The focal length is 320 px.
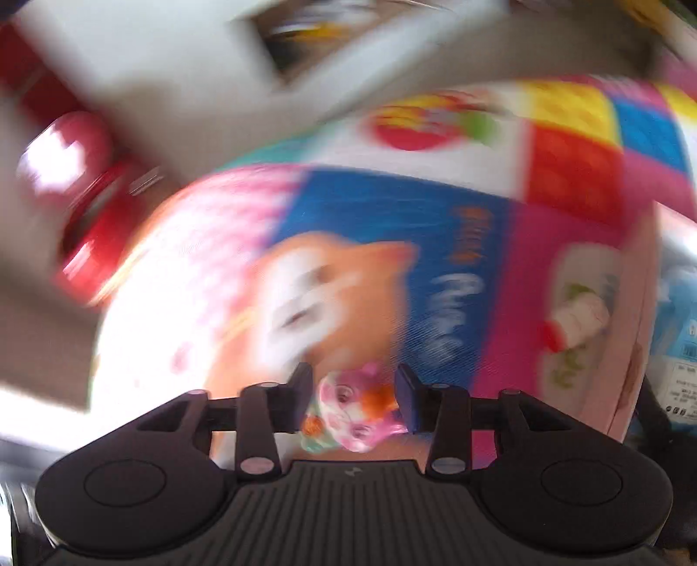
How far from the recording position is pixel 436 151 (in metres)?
0.26

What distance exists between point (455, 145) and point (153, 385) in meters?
0.35

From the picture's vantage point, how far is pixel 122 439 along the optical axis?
53 millimetres

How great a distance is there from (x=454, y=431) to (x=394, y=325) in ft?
0.49

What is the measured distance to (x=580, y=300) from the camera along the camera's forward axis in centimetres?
17.7

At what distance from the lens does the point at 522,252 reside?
208 mm

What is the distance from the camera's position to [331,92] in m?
1.06

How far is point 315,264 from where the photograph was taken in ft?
0.83

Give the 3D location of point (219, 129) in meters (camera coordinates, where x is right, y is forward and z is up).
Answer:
(-0.422, 0.875, 0.520)

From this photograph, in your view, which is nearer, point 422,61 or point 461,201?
point 461,201

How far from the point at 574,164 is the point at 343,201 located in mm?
207

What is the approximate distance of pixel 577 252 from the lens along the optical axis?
0.19m

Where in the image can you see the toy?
(353, 414)

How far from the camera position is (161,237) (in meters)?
0.34

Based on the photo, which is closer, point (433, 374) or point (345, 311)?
point (433, 374)

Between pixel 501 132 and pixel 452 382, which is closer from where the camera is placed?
pixel 452 382

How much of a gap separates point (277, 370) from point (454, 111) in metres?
0.28

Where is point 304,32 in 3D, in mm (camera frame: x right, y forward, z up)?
(-179, 900, 957)
